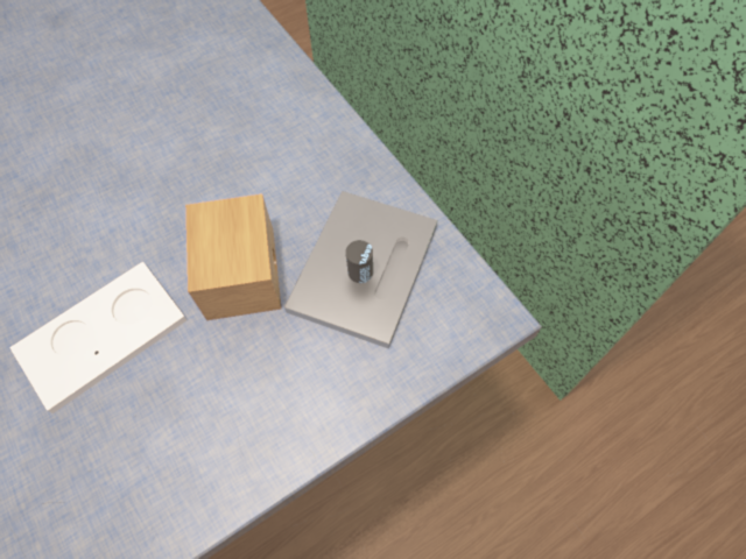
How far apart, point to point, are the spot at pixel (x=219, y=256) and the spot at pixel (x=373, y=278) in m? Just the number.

0.151

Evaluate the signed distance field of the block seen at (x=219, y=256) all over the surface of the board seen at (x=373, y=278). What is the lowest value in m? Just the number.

0.006

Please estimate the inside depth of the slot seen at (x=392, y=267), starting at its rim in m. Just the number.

0.008

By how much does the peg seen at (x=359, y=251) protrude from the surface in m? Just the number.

0.040

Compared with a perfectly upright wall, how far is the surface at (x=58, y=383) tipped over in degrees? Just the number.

90

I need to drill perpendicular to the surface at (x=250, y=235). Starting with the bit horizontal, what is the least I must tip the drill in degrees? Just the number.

90

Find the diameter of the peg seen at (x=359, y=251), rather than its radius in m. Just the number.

0.026

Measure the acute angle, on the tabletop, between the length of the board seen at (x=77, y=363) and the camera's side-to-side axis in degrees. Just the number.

40

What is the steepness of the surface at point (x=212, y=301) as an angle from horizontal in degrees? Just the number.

90

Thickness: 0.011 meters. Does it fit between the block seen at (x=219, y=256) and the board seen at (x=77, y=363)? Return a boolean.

true

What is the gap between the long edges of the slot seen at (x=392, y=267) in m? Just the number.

0.014

